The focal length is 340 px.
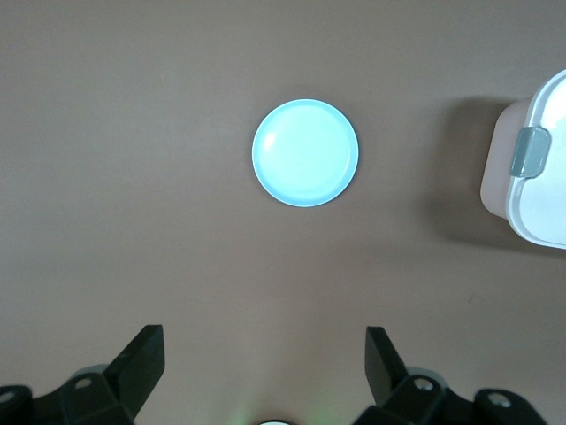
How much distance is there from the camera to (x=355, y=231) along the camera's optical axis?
2.082 ft

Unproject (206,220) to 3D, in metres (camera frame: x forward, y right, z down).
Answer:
(0.649, -0.150, 0.009)

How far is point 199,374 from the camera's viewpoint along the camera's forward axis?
705mm

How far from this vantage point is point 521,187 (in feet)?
1.50

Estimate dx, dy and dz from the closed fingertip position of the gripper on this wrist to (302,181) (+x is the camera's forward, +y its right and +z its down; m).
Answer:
(0.454, 0.039, -0.126)

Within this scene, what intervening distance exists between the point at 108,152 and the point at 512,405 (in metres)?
0.70

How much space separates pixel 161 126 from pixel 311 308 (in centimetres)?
44.4

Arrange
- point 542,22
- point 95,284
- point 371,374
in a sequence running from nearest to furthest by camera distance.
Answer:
point 371,374 < point 542,22 < point 95,284

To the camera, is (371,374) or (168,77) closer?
(371,374)

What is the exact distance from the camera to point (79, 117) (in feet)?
2.07

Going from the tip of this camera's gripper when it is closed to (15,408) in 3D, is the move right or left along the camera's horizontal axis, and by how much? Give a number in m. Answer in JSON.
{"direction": "left", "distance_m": 0.064}

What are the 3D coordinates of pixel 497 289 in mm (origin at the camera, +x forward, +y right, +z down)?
(636, 396, 138)

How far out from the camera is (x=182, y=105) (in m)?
0.62

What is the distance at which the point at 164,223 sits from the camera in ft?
2.15

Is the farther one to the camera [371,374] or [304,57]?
[304,57]

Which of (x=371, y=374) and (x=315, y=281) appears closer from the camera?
(x=371, y=374)

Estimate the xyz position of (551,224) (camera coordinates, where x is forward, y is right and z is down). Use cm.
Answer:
(46.0, 36.0, 1.1)

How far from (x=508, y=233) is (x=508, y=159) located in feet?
0.59

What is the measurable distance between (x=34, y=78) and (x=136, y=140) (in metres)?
0.22

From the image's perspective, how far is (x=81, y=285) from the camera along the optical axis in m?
0.69

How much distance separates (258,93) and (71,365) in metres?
0.68

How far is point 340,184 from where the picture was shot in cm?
60.9

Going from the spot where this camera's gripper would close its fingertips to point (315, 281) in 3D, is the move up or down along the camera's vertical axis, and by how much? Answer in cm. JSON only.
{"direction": "down", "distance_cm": 6.1}

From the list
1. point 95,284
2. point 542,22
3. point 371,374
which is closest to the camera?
point 371,374

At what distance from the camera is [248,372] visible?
2.286 feet

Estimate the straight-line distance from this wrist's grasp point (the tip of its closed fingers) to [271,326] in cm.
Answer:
53.5

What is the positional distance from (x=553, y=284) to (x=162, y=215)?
0.74m
